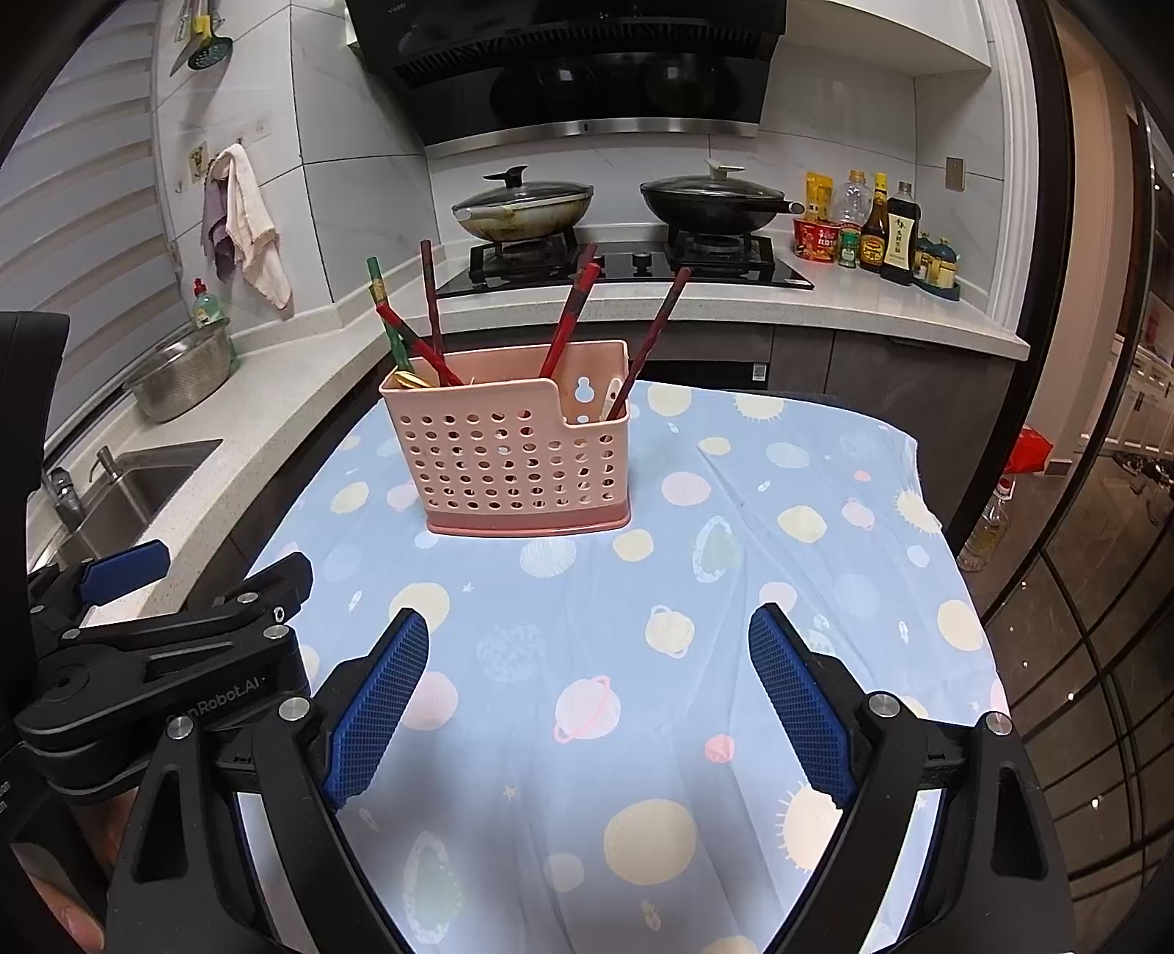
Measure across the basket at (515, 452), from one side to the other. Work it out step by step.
True size ≈ 15.8 cm
Edge pixels: (501, 348), (515, 535)
Apparent size = √((515 - 501)² + (535 - 348)²) = 188 px
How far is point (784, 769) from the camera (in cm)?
22.0
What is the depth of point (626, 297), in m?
0.70
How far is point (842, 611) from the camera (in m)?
0.30
